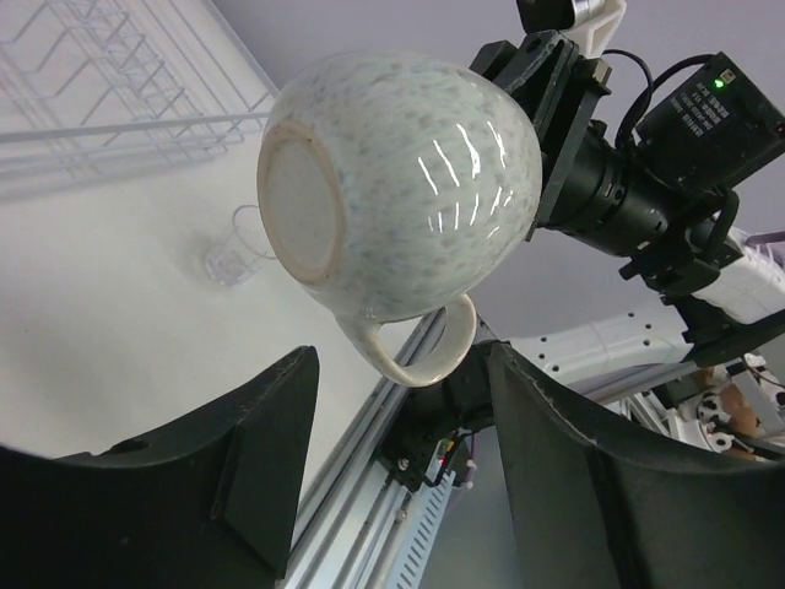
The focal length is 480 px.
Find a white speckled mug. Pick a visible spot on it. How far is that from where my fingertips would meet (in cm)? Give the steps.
Where the fingertips would meet: pixel (401, 357), depth ≈ 14.9 cm
White speckled mug: pixel (399, 184), depth ≈ 13.3 cm
Ahead = object depth - fingertip depth = 13.3 - 14.9 = -1.6 cm
Right of the fingertips ≈ -0.1 cm
Down from the fingertips ≈ -5.0 cm
Distance = √(ahead² + right² + down²) = √((-1.6)² + (-0.1)² + (-5.0)²) = 5.3 cm
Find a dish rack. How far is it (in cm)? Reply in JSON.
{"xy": [118, 88], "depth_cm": 52.0}
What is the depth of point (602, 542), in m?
0.064
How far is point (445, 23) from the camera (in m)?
0.691
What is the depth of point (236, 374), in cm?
45.6
